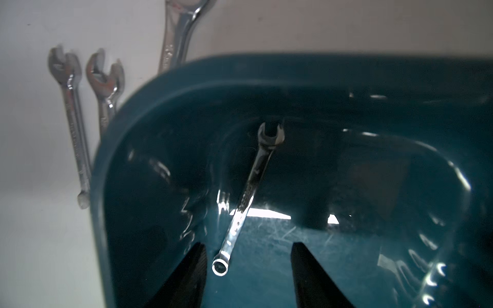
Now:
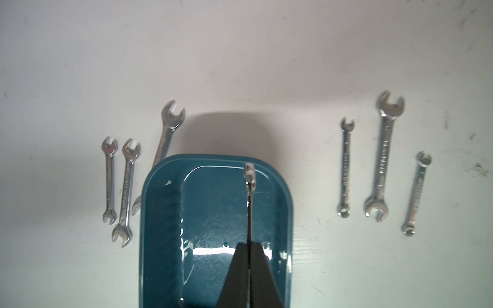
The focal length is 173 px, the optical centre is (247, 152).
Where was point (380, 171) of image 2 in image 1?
out of view
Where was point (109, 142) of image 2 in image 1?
[62, 57]
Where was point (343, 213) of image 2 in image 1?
out of view
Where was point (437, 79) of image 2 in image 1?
out of view
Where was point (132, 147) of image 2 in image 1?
[106, 69]
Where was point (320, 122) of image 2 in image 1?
out of view
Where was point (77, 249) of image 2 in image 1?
[56, 239]
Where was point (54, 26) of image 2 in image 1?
out of view
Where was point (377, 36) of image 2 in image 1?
out of view
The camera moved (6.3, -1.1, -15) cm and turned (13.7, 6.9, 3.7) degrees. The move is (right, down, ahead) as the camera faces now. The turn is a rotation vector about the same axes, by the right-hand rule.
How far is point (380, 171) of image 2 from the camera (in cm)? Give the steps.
Match in image 1: out of view, so can't triangulate
Depth ~ 22.2 cm
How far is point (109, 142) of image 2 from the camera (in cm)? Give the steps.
Match in image 1: (62, 57)
Lens distortion: small, but non-square pixels can throw off triangulation
Depth ~ 26.7 cm
